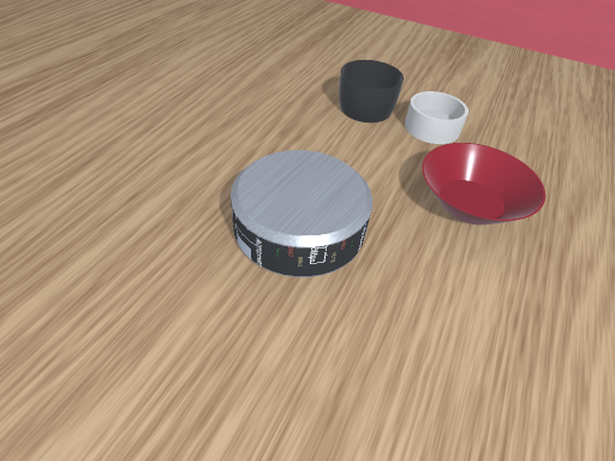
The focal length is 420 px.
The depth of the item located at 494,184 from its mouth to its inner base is 0.8 inches.
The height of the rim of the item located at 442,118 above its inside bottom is 0.6 inches.
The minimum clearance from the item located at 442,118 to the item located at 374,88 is 0.4 inches.
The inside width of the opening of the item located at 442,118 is 1.7 inches.
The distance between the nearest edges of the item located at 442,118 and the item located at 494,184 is 1.2 inches.
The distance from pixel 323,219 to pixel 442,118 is 7.9 inches.
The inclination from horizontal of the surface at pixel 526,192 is 51°.
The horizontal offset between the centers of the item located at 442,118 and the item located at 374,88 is 2.5 inches.
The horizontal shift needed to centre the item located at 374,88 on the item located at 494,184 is 5.5 inches.
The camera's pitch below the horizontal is 47°.
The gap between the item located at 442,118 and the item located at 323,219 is 4.2 inches.
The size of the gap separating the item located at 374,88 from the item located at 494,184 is 2.8 inches.
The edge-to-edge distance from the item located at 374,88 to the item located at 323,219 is 3.8 inches.
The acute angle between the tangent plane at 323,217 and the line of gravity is 90°.
